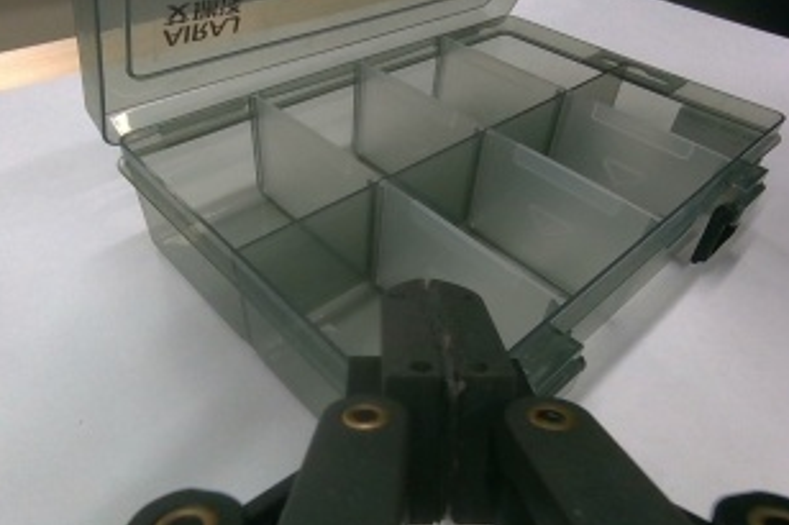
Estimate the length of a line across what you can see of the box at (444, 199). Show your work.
True span: about 20.6 cm
Endpoints: (142, 199), (754, 199)
Span in pixels = 754 - 142 = 612 px
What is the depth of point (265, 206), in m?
0.212
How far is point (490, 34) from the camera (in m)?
0.253
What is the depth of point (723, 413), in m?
0.160
